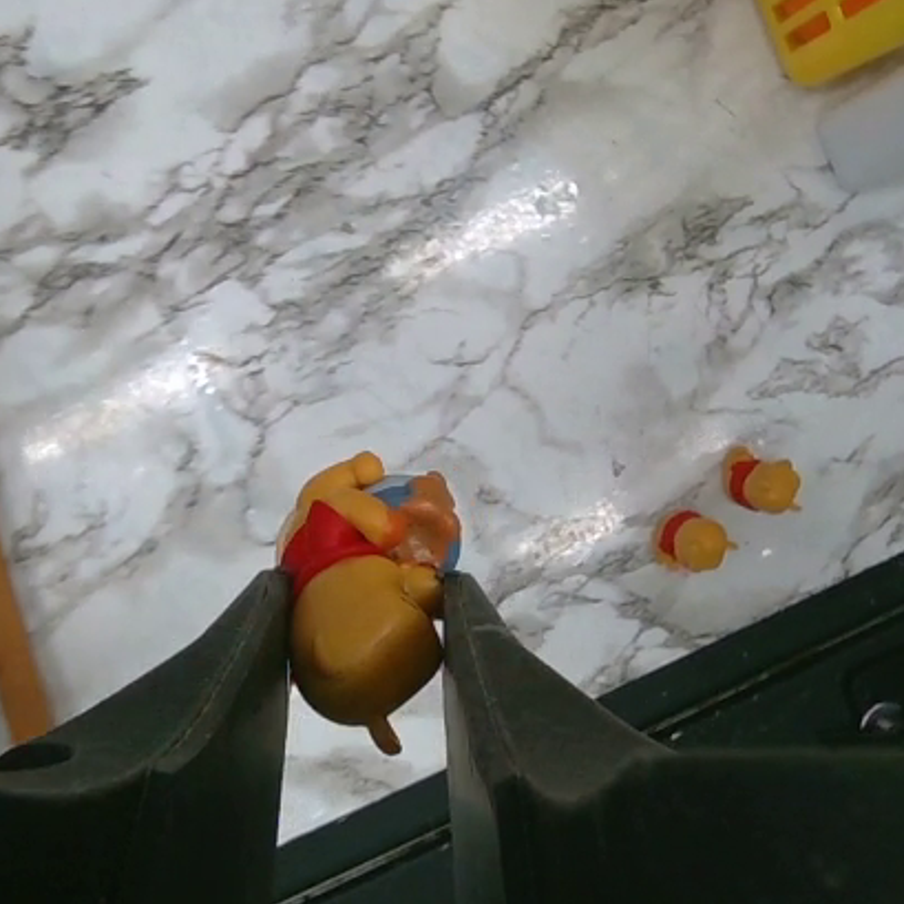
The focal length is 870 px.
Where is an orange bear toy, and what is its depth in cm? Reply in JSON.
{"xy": [368, 648], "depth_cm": 12.8}
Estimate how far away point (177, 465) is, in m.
0.431
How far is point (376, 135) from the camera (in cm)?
42.5
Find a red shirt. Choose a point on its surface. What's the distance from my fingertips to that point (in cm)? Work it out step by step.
Where the fingertips would meet: pixel (368, 590), depth ≈ 14.9 cm
Red shirt: pixel (323, 538), depth ≈ 14.5 cm
Ahead = object depth − fingertip depth = 14.5 − 14.9 = -0.4 cm
Right of the fingertips ≈ -0.7 cm
Down from the fingertips ≈ -0.9 cm
Straight-line distance = √(ahead² + right² + down²) = √((-0.4)² + (-0.7)² + (-0.9)²) = 1.2 cm
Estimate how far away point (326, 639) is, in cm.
13.0
